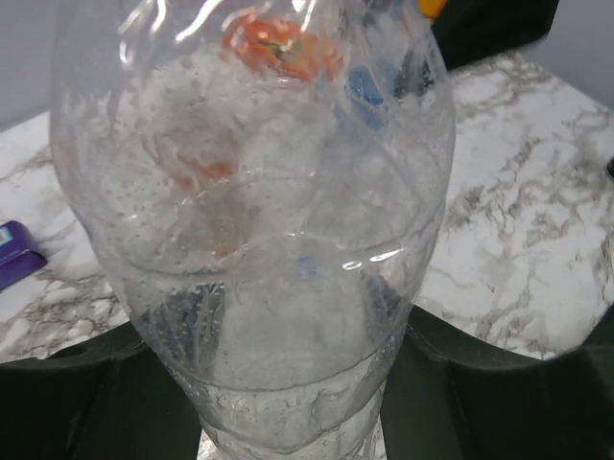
### Distance of point (443, 14) from the lens?
about 0.18 m

### What's the distance to point (513, 66) from the camera position?
about 0.65 m

### How big is the depth gap between point (562, 65) and point (511, 199)?
about 0.15 m

